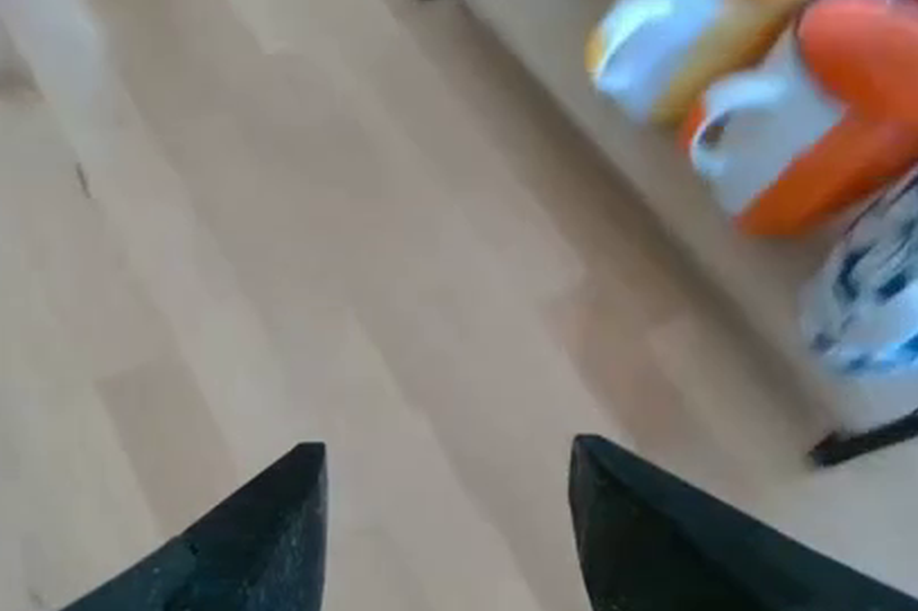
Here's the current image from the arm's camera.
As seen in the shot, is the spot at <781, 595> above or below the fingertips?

Below.

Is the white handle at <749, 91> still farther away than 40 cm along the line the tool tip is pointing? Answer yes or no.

No.

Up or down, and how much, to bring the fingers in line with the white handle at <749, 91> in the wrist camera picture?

Up 5.1 cm.

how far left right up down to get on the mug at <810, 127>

Right 18.4 cm, up 3.5 cm.

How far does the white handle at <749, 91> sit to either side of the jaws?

Right 15.9 cm.

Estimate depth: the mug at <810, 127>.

32.9 cm.

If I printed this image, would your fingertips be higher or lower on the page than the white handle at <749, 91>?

Lower.

